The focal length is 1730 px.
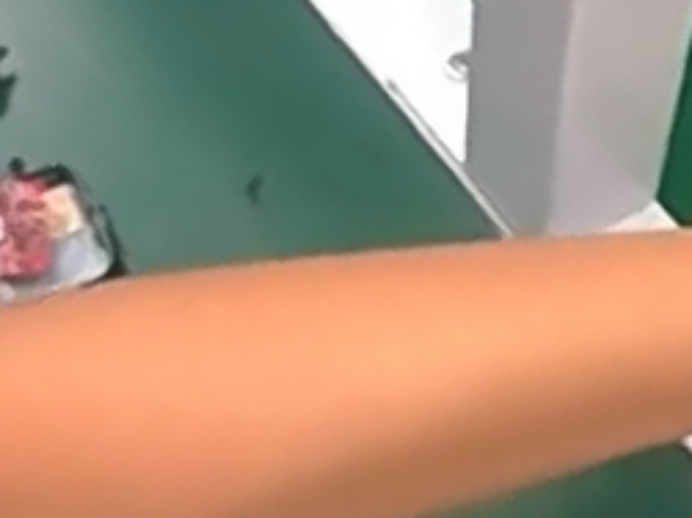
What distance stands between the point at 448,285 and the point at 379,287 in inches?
0.52

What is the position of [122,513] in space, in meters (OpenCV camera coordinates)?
(-0.041, 0.047, 0.320)

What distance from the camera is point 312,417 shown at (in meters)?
0.319

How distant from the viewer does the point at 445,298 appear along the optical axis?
1.055 feet

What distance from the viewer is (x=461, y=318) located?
320 mm

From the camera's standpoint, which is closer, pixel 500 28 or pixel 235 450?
pixel 235 450

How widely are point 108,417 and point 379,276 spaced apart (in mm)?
58

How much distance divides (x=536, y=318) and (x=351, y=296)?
0.114ft

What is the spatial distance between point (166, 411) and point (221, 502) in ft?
0.071

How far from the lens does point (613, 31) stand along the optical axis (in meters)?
0.404

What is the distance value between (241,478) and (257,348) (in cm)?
2.5

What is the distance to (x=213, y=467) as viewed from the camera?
12.56 inches

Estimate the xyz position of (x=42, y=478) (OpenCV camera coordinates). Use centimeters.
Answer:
(-5.5, 4.0, 31.3)

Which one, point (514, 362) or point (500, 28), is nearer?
point (514, 362)

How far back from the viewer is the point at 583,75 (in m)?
0.410

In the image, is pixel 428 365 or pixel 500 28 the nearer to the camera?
pixel 428 365

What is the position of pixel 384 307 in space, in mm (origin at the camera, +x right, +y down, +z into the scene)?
(7, 9, 322)

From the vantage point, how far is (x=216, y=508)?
0.324m

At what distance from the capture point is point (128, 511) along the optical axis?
1.050ft

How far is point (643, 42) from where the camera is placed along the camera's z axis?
0.410 m

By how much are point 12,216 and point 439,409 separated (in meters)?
0.190
